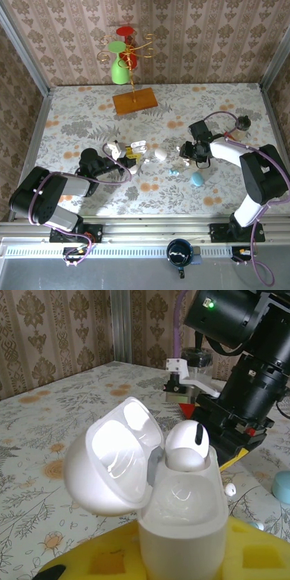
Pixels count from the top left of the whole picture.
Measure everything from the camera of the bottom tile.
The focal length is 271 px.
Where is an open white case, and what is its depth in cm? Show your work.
Position in the image: (181, 510)
Endpoints: (99, 420), (220, 565)
Span in pixels = sqrt((220 - 99)**2 + (565 - 420)**2) = 189 px
Real span ~ 4.6 cm
Depth = focal length * real span / span in pixels = 271 * 4.6 / 189 = 6.6 cm
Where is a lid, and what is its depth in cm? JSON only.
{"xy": [114, 458], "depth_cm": 6.9}
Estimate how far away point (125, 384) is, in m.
0.65
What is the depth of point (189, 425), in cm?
8.8
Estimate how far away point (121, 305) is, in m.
0.79
